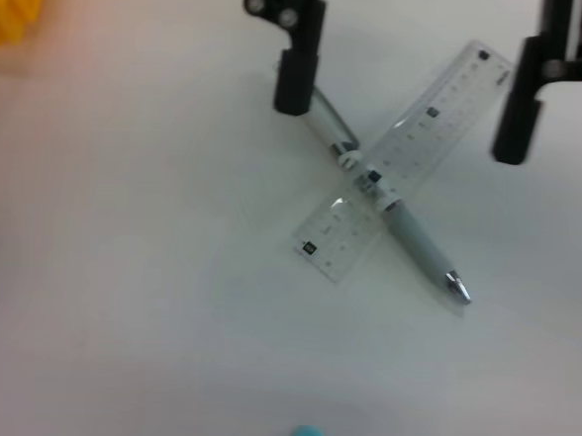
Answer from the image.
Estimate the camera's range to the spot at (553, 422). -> The spot at (553, 422) sits 26.9 cm from the camera.
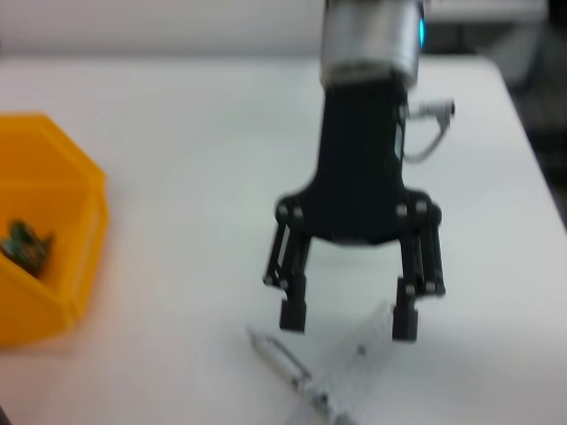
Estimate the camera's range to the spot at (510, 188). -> The spot at (510, 188) sits 58.7 cm from the camera.
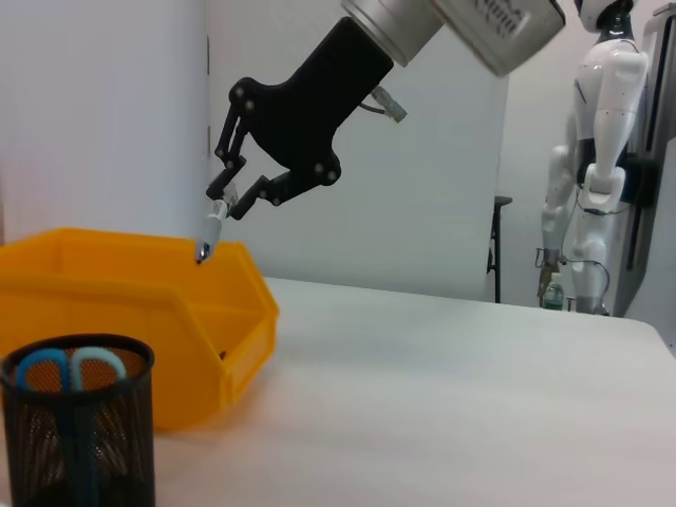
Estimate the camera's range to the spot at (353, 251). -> The spot at (353, 251) sits 88.8 cm from the camera.
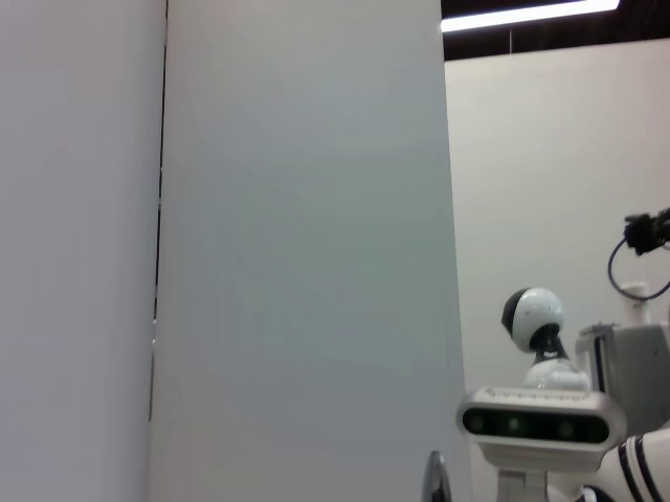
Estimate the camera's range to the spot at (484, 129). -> The spot at (484, 129) sits 281.9 cm from the camera.
